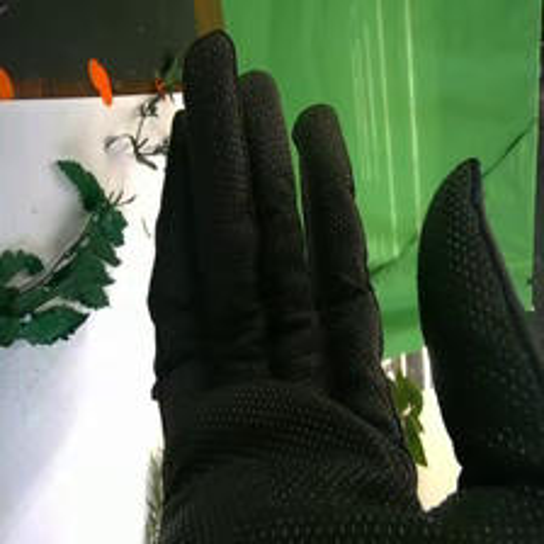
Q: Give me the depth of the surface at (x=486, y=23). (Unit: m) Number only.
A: 1.19
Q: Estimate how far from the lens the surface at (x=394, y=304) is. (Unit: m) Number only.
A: 1.42
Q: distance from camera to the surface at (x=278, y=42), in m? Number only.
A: 1.29
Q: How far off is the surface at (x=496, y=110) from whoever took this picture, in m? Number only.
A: 1.22
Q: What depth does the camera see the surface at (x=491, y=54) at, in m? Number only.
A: 1.20
